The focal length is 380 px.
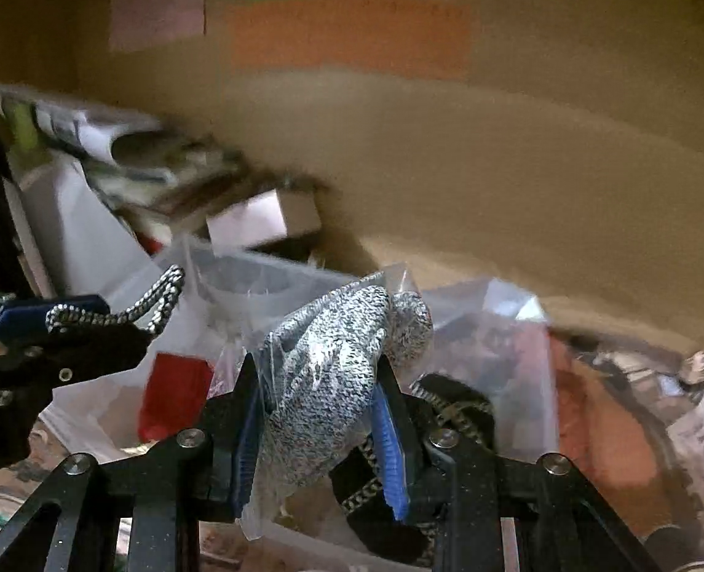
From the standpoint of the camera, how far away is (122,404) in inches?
7.87

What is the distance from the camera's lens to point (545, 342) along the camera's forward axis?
0.666 feet

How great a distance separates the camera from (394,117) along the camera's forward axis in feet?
0.907

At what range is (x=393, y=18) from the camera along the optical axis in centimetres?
23.2

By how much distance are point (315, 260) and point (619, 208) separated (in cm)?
25.8

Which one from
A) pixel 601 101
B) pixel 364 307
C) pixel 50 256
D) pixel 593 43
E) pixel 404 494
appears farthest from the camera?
pixel 50 256

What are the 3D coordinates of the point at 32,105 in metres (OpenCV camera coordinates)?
(-0.275, -0.158, 0.215)

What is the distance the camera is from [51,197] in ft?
0.771

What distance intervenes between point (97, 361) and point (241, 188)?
0.651ft

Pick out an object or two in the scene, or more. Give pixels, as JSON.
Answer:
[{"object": "cord", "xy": [127, 310]}, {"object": "clear plastic bag", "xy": [336, 366]}]

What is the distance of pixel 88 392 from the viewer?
17.5 cm

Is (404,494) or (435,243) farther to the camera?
(435,243)

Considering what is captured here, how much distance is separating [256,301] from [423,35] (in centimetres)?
24.0

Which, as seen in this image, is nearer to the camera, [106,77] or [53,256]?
[53,256]

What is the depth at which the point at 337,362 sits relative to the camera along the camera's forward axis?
0.107m

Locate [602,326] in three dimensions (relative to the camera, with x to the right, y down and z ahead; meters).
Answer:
(0.235, 0.039, 0.298)

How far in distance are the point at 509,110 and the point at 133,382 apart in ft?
1.066

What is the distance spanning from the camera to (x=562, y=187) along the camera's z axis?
0.841 feet
